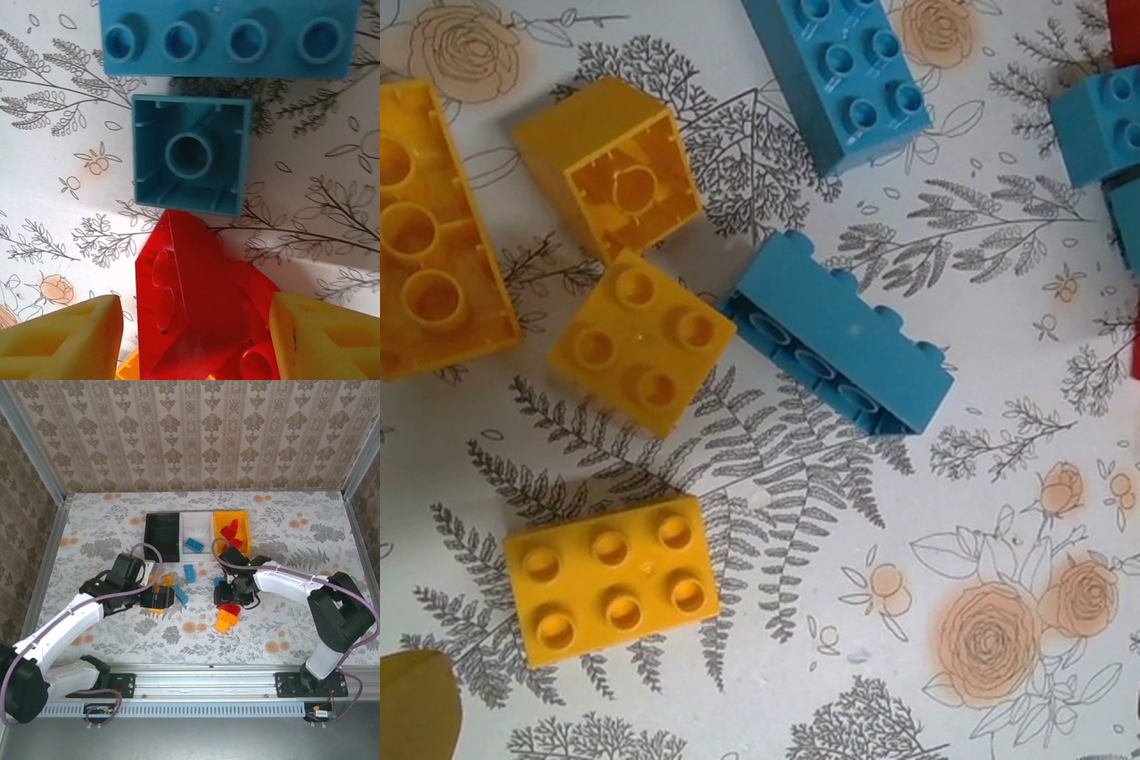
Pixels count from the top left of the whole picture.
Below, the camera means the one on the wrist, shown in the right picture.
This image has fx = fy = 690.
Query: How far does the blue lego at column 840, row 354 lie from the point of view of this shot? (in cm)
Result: 18 cm
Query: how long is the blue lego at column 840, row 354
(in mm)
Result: 63 mm
